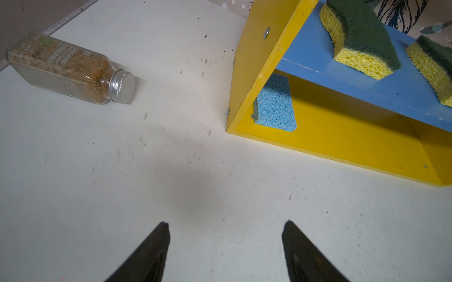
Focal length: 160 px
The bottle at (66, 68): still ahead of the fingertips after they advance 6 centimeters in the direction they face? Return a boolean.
True
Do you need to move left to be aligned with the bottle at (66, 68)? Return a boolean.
True
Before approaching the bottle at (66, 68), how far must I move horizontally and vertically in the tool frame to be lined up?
18.1 centimeters left / 7.2 centimeters up
